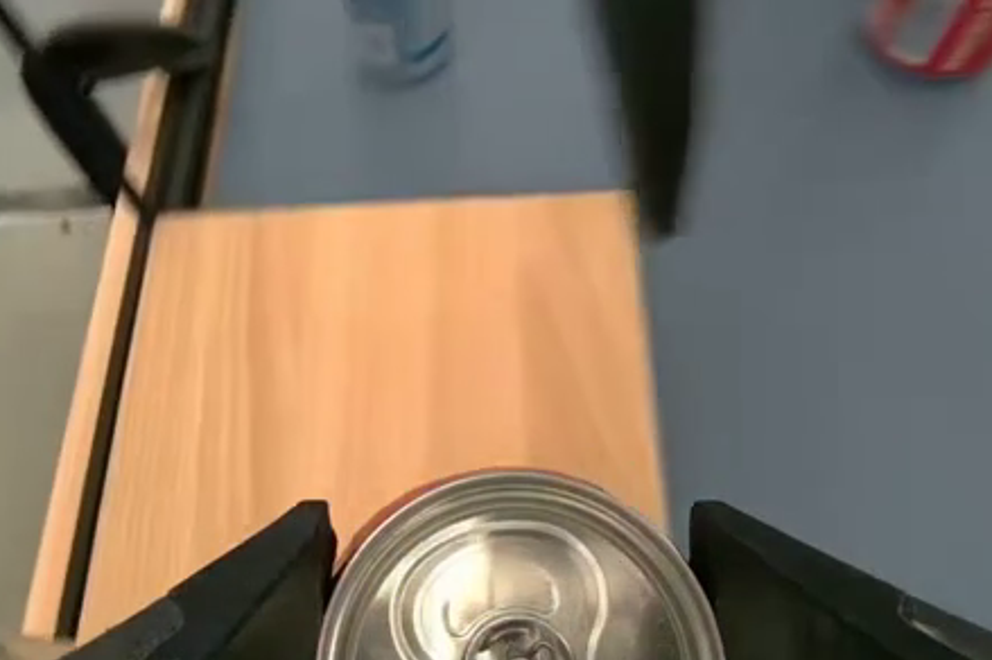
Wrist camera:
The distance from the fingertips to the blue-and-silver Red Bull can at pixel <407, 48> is 0.34 m.
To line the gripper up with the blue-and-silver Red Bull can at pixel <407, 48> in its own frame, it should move 0.03 m to the left and 0.10 m up.
